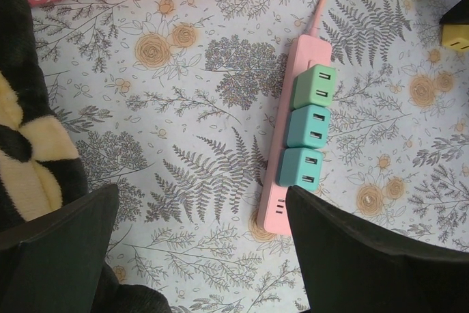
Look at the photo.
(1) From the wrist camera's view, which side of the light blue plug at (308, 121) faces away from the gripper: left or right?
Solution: right
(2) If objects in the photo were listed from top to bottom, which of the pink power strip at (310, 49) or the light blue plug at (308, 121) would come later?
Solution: the light blue plug
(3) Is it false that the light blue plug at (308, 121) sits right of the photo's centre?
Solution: no
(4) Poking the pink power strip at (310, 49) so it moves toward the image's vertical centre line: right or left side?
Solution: right
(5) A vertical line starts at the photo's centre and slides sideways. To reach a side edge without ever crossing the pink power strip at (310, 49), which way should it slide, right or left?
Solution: left
